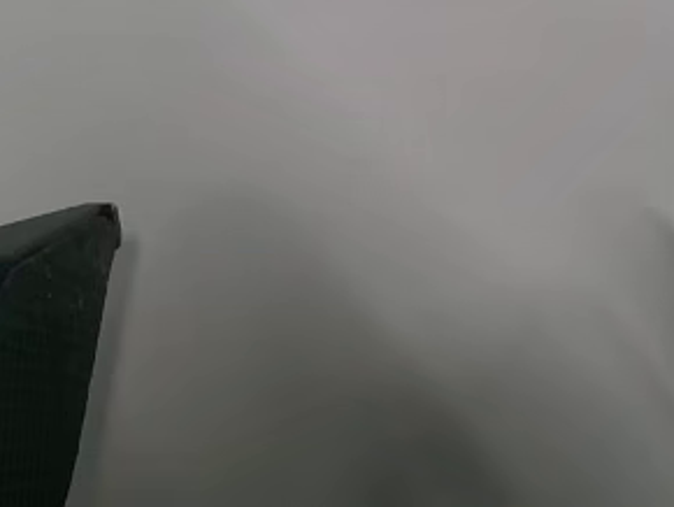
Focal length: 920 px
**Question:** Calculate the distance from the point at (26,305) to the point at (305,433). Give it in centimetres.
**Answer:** 3.9

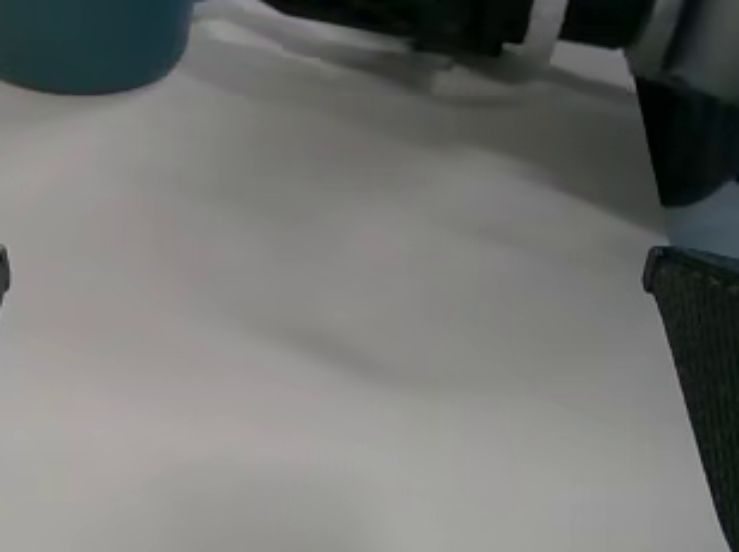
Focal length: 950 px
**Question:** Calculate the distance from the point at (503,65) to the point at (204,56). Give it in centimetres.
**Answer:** 11.2

